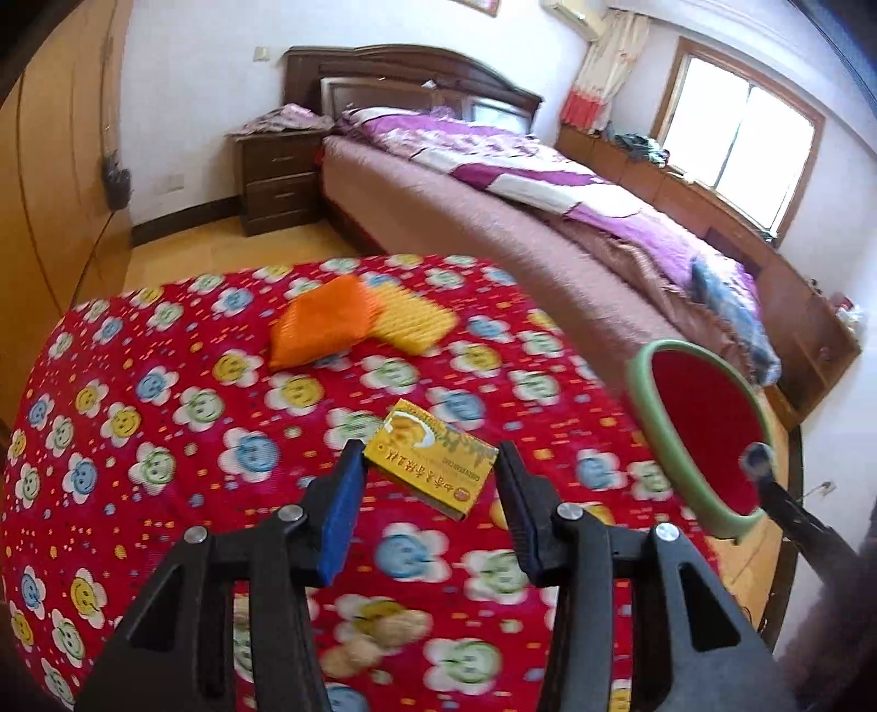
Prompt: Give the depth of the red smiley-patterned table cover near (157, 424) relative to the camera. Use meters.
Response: 0.172

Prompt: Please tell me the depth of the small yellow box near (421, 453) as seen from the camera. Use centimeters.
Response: 11.1

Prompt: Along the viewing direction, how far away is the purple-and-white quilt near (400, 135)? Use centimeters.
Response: 124.4

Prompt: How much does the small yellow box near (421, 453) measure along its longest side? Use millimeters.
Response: 40

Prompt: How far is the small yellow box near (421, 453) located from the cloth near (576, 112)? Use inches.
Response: 140.0

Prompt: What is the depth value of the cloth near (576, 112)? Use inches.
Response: 92.2

